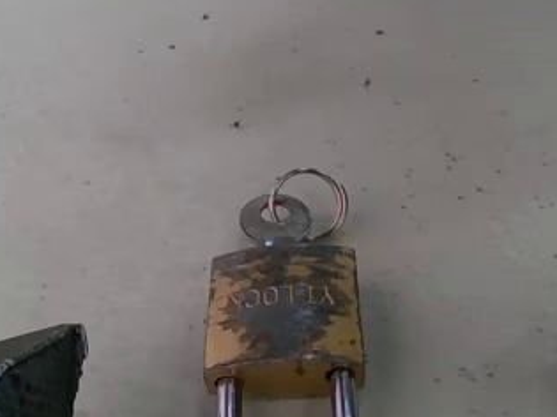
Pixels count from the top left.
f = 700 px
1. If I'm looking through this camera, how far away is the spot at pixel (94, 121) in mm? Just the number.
149
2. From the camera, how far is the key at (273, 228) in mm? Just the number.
120
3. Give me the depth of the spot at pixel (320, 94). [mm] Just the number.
146
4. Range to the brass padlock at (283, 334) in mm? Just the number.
96
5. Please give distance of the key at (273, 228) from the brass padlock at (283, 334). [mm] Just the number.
28
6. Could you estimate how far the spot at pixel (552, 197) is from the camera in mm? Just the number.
123
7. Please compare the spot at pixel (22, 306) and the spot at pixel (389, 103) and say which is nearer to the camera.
spot at pixel (22, 306)
